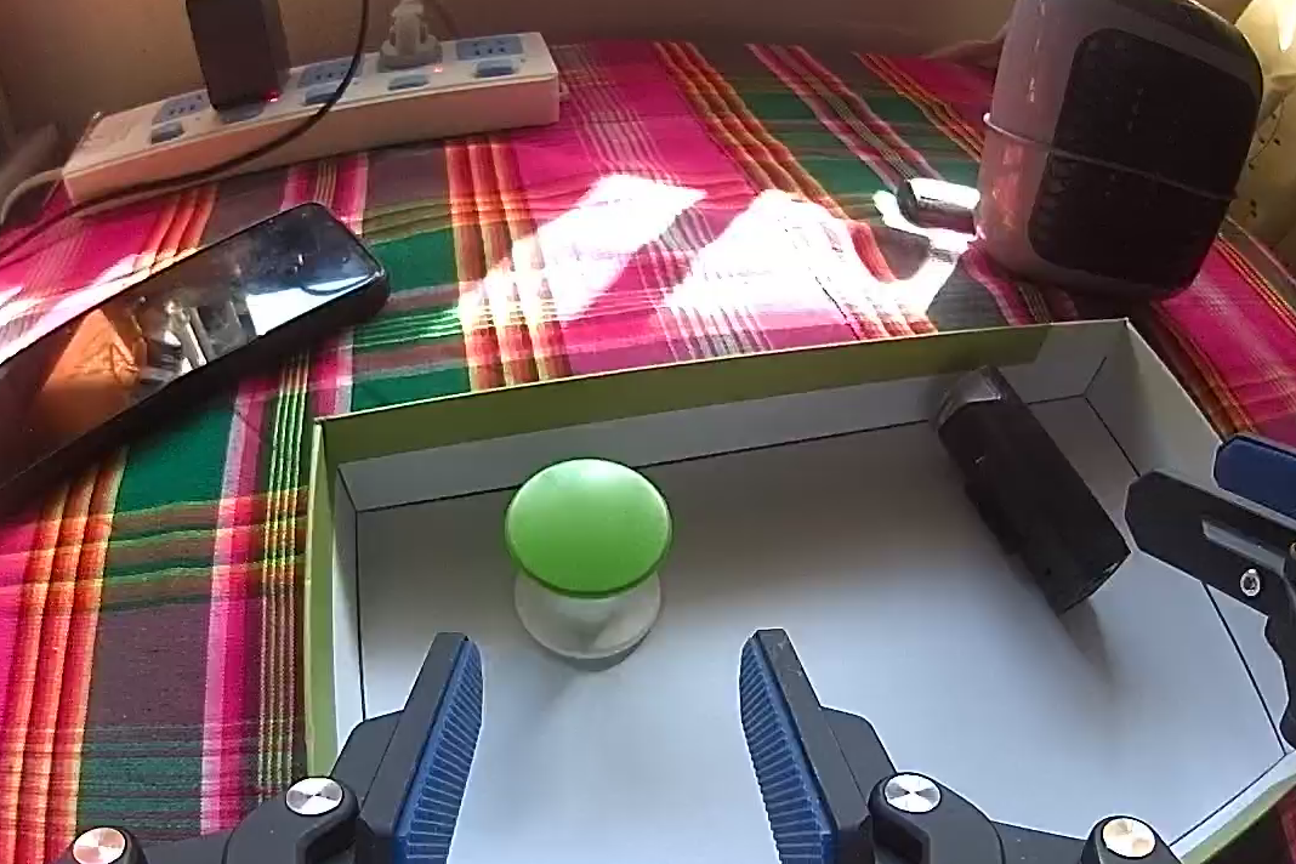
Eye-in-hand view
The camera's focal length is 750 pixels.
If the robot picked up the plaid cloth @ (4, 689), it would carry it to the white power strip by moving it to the right in the frame.
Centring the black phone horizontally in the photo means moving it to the right.
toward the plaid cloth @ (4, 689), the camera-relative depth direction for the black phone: closer
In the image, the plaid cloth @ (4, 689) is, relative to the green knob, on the left.
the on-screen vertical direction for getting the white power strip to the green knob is down
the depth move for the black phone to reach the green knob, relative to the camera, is closer
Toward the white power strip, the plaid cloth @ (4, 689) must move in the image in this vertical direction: up.
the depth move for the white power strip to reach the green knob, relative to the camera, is closer
